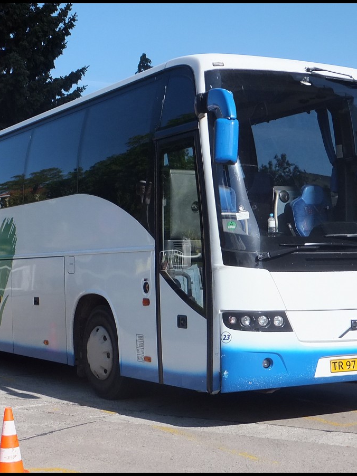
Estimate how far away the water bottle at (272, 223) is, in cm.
707.0
